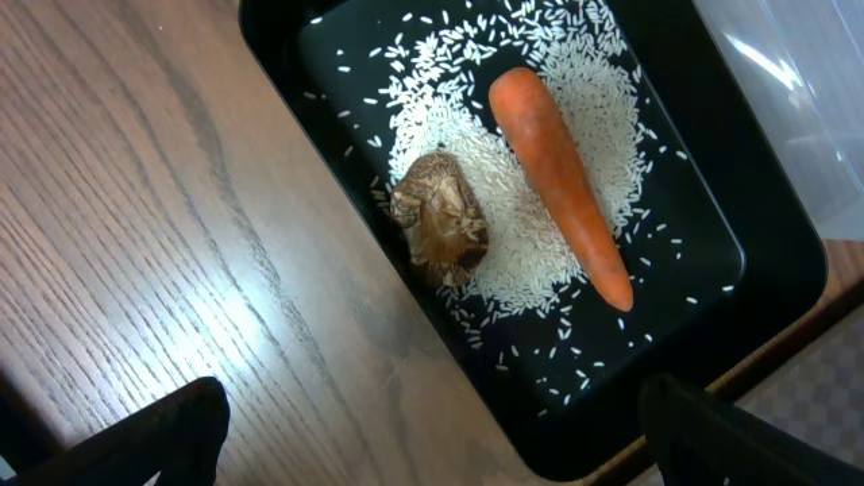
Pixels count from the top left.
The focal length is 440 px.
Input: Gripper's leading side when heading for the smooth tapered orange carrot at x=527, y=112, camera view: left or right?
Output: Right.
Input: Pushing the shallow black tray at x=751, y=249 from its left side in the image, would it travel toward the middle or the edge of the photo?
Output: The edge.
